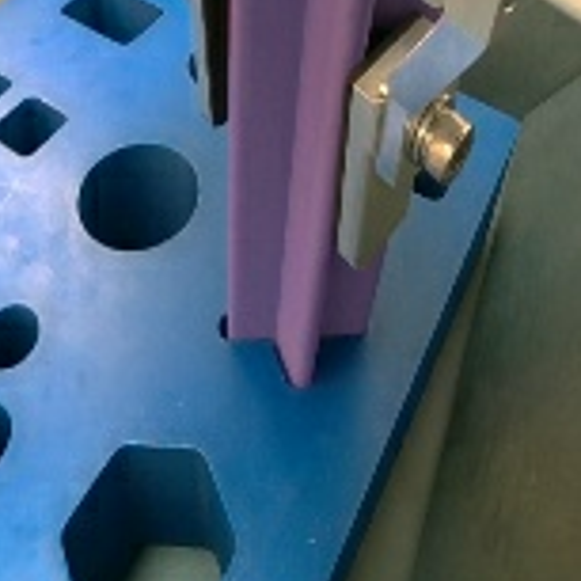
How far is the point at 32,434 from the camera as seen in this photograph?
0.162 m

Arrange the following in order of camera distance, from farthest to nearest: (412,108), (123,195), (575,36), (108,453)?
1. (575,36)
2. (123,195)
3. (108,453)
4. (412,108)

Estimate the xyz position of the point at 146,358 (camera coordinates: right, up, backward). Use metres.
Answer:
(-0.043, -0.015, -0.177)

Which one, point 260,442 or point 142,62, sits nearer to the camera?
point 260,442

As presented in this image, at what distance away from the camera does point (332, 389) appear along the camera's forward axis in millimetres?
175

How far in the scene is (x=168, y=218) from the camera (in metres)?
0.244

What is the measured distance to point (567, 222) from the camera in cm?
23.8

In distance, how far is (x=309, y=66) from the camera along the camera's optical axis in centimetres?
12.7

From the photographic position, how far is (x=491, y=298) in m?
0.248

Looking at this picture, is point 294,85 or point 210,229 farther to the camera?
point 210,229

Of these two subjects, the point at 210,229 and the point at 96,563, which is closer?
the point at 96,563

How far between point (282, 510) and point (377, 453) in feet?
0.097

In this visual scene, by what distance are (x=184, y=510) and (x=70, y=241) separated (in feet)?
0.257

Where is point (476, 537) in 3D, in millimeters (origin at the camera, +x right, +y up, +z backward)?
(56, -56, -182)

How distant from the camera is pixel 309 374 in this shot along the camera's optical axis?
0.173 metres

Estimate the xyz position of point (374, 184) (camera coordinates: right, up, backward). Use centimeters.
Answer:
(1.8, 1.7, -12.9)

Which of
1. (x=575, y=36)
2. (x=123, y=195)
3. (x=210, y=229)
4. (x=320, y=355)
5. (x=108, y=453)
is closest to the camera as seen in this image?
(x=108, y=453)

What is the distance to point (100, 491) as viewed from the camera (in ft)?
0.526

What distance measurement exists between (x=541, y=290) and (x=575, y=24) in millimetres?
129

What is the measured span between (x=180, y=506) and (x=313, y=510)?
48 millimetres

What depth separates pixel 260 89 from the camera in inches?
5.24

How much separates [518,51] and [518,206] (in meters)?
0.076

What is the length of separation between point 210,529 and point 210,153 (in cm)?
10.4
